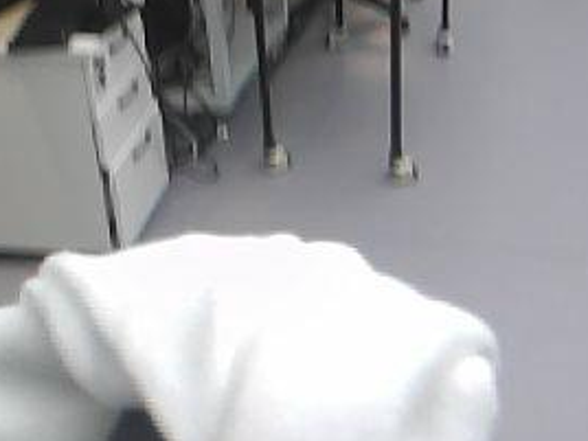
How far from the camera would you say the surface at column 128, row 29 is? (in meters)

2.42

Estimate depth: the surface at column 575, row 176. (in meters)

2.70

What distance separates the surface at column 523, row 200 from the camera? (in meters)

2.62

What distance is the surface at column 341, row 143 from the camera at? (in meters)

2.92

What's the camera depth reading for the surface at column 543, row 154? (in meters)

2.80

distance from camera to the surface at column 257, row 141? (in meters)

2.95

